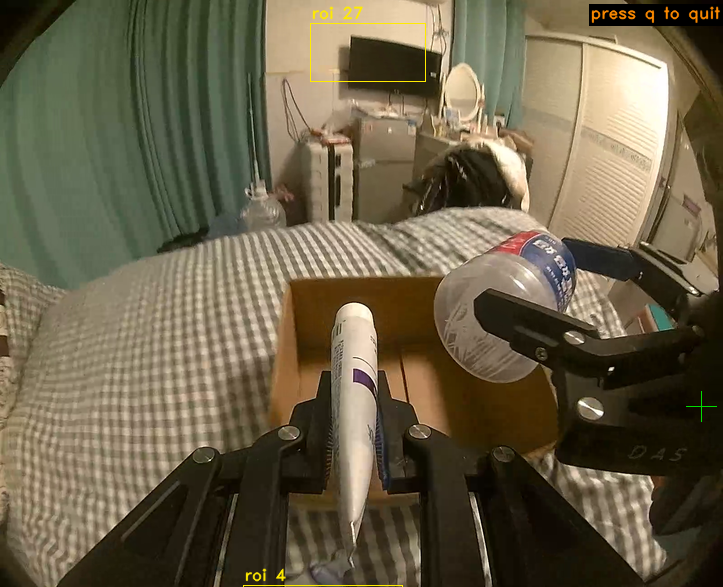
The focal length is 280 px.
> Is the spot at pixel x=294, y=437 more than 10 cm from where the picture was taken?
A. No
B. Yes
A.
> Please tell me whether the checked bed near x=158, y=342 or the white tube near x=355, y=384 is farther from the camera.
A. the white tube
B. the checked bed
B.
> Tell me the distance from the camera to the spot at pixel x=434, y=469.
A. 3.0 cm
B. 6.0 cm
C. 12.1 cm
B.
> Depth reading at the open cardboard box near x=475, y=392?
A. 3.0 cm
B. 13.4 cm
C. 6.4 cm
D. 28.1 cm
D.
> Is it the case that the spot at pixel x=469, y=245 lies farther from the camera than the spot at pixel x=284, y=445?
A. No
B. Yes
B.
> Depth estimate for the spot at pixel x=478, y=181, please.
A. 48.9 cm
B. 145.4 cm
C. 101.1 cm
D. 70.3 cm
C.
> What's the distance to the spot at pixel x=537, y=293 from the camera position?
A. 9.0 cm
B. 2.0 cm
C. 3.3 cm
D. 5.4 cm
A.
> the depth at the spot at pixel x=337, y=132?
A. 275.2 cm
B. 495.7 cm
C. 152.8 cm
C.
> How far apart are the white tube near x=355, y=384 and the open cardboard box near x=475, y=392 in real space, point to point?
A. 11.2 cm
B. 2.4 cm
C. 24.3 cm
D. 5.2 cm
C.
